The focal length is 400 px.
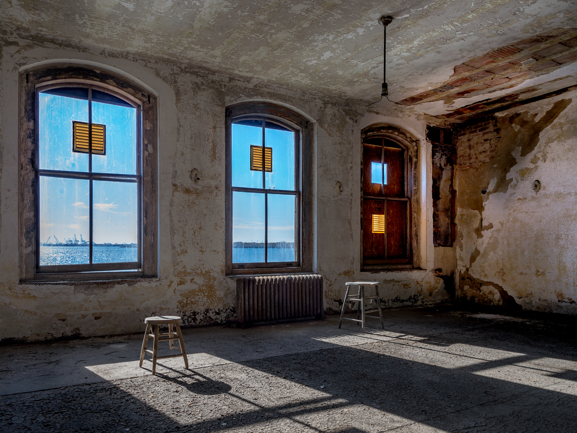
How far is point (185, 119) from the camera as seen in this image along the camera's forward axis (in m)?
5.21

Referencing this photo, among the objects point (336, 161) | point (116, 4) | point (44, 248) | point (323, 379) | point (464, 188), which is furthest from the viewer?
point (464, 188)

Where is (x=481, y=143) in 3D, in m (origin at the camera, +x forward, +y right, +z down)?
(7.20, 3.47, -1.31)

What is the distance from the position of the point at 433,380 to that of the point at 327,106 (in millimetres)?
4389

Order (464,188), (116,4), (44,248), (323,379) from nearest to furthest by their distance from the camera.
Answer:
1. (323,379)
2. (116,4)
3. (44,248)
4. (464,188)

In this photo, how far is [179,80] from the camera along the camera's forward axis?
5.18 m

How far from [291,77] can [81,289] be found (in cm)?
375

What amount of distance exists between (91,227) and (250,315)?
2200 millimetres

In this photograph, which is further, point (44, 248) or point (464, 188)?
point (464, 188)

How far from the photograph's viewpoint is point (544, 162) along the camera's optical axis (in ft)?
20.2

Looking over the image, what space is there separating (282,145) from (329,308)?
256 centimetres

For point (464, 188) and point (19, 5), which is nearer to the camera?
point (19, 5)

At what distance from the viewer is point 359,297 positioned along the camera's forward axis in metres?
5.45

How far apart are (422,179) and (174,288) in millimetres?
4686

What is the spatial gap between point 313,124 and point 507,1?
3.09 meters

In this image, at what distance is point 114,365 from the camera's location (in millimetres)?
3520

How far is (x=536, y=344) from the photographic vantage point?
4293 millimetres

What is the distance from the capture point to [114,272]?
4.86 meters

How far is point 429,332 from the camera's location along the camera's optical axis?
16.1 feet

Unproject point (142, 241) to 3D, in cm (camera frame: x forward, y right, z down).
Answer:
(504, -181, 32)

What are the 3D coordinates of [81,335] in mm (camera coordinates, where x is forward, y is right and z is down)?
(4514, -2291, 1315)

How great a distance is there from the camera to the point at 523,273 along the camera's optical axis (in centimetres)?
642
